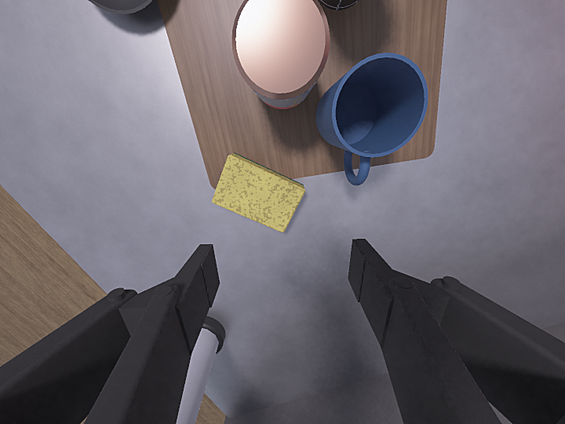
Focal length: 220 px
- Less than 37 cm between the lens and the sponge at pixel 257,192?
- Yes
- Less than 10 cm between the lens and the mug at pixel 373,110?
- No
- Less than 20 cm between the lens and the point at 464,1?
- No
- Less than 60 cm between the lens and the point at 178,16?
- Yes
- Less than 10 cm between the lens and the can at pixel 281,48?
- No
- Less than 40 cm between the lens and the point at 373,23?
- Yes
